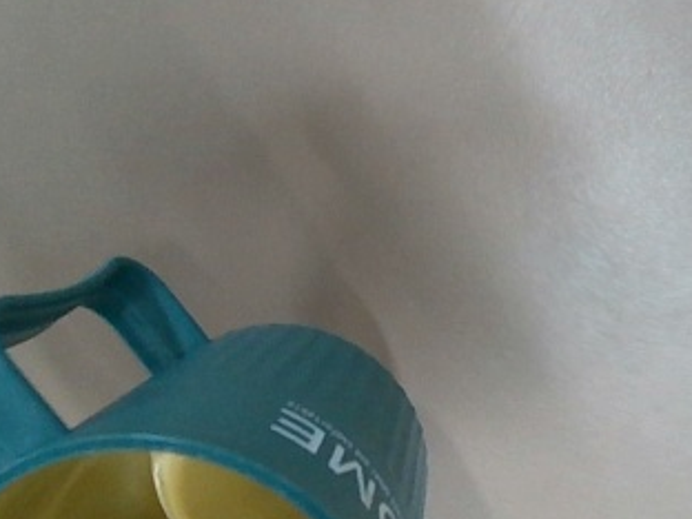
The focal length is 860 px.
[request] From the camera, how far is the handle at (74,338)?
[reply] roughly 10.6in
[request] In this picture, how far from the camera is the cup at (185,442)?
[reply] roughly 5.3in
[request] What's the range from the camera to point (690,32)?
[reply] roughly 9.0in
